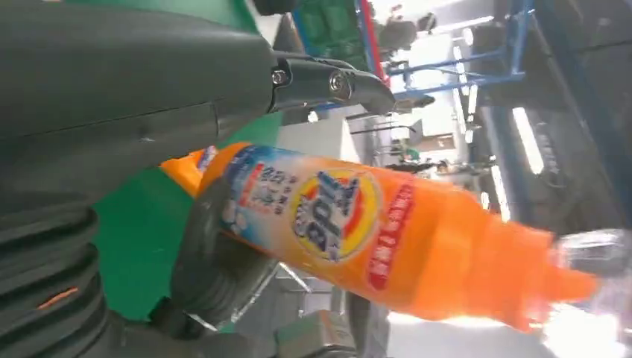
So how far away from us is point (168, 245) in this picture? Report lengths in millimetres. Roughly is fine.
about 470 mm
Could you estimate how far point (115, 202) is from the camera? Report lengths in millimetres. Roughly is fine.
about 402 mm
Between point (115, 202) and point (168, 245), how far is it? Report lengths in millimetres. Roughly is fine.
about 102 mm
